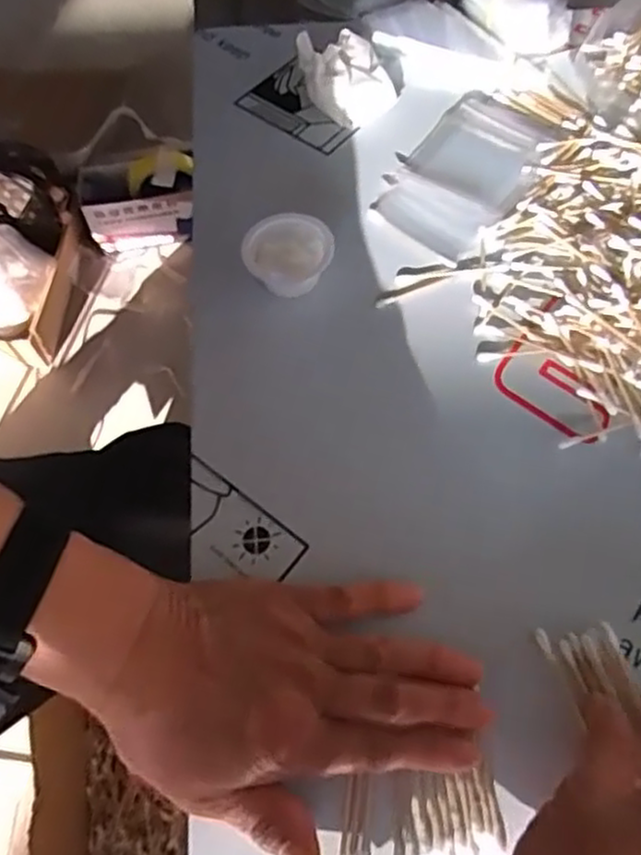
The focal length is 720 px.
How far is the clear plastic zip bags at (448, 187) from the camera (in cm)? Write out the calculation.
Edges: (502, 104), (417, 243)
Actual size: about 11.4 cm
Apparent size = sqrt((502 - 417)^2 + (243 - 104)^2) = 163 px
Distance from the camera = focal length * actual size / apparent size = 720 * 11.4 / 163 = 50.4 cm
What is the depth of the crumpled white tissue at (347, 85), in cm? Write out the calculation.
Edges: (303, 31), (361, 128)
Actual size: about 8.6 cm
Apparent size = sqrt((361 - 303)^2 + (128 - 31)^2) = 113 px
Distance from the camera = focal length * actual size / apparent size = 720 * 8.6 / 113 = 54.8 cm
